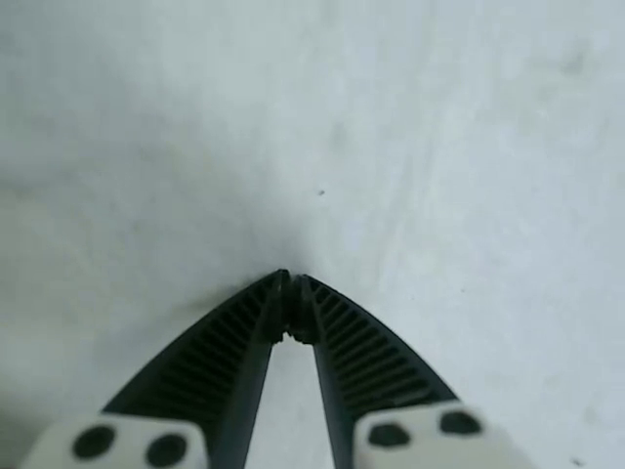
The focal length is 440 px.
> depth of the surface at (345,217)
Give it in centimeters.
14.4 cm.
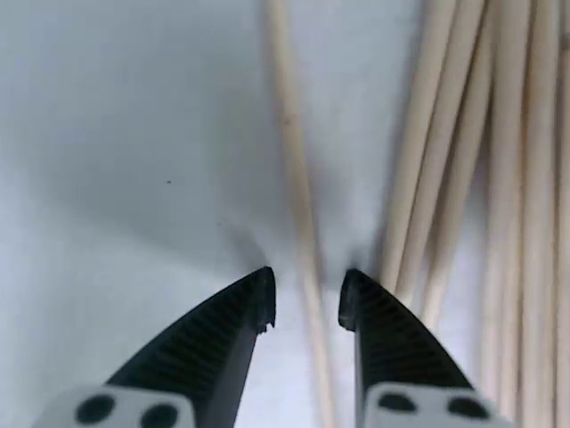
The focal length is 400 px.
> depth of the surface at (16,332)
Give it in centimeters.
14.9 cm.
